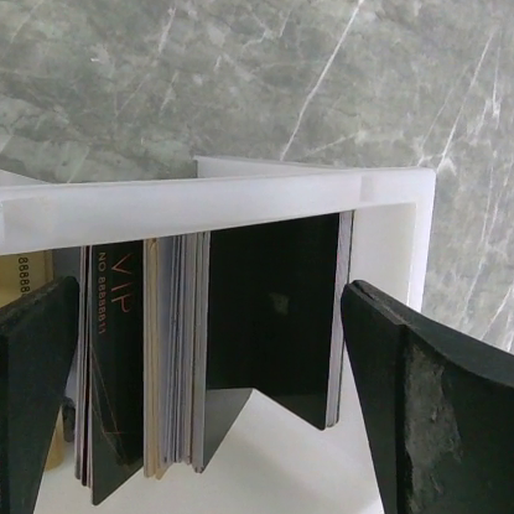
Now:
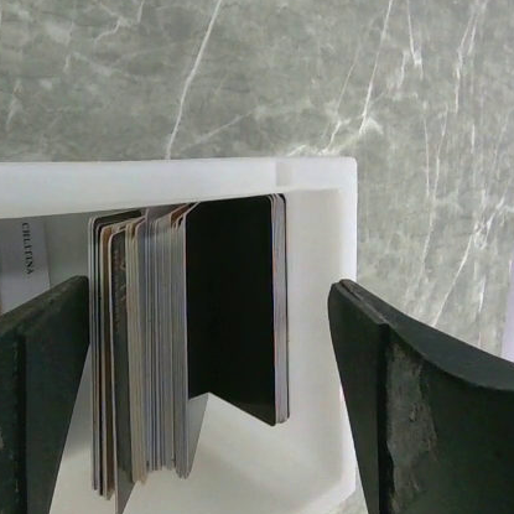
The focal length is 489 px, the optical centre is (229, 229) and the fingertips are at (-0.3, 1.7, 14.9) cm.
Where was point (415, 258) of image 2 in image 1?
[461, 297]
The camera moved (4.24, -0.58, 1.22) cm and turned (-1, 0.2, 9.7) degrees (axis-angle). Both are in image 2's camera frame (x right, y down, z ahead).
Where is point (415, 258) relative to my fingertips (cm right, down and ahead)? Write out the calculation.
In image 1: (461, 297)
Lens distortion: small
Corrected for the turn = (461, 297) rotated by (1, -0.2, -9.7) degrees = (466, 249)
Parallax in x = 466 − 415 = 51 px
Pixels from centre = 466 − 229 = 237 px
Depth = (focal length × move right − pixels from centre × move ahead) / parallax = (489 × 4.24 − 237 × 1.22) / 51 = (2073.36 − 289.14) / 51 = 1784.22 / 51 = 35.0 cm
Right of the camera = (x − centre x) × depth / focal length = (415 − 229) × 35.0 / 489 = 13.3 cm
Down from the camera = (y − centre y) × depth / focal length = (258 − 229) × 35.0 / 489 = 2.1 cm
From the fingertips = (right, down, depth) − fingertips = (13.3, 2.1, 35.0) − (-0.3, 1.7, 14.9) = (13.6, 0.4, 20.1) cm
Between the fingers? no
